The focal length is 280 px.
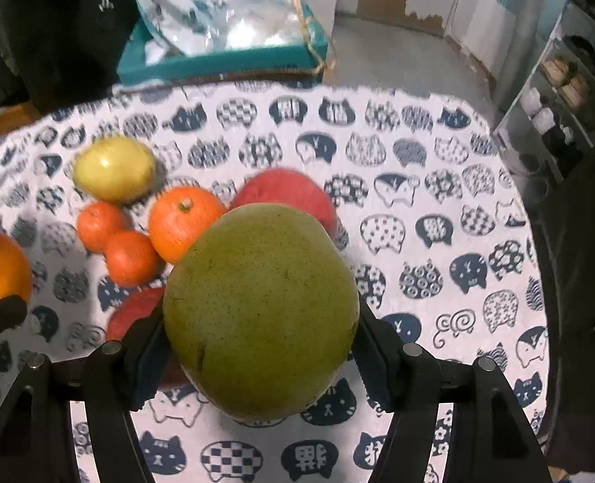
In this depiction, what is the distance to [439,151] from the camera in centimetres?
26.2

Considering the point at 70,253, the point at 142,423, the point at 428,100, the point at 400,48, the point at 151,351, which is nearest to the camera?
the point at 151,351

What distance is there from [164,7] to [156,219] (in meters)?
0.422

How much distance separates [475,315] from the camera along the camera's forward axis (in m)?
0.199

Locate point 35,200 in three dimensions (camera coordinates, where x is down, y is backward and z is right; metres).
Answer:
(-0.039, -0.193, -0.274)

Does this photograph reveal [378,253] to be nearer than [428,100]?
Yes

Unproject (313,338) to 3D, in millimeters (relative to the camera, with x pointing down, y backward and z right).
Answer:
(29, -79, 5)

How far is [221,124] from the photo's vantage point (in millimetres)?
253

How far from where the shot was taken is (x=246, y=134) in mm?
253

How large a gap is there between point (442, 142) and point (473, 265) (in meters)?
0.139

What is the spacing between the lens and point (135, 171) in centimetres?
19.0

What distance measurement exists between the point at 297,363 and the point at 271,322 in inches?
0.59

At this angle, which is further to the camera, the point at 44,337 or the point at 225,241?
the point at 44,337

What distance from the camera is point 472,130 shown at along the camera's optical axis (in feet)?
0.853

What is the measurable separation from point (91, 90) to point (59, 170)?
1.885ft

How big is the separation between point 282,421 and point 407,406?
0.141 m

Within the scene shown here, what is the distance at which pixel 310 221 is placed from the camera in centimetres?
10.3

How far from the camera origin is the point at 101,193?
183 mm

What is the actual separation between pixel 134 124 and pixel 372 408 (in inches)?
13.53

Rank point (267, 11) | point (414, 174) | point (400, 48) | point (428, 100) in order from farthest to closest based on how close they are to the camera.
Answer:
point (400, 48) → point (267, 11) → point (428, 100) → point (414, 174)

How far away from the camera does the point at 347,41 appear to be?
1010 mm

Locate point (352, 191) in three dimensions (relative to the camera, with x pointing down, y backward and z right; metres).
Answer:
(-0.044, -0.247, 0.051)

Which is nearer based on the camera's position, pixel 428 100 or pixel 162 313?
pixel 162 313
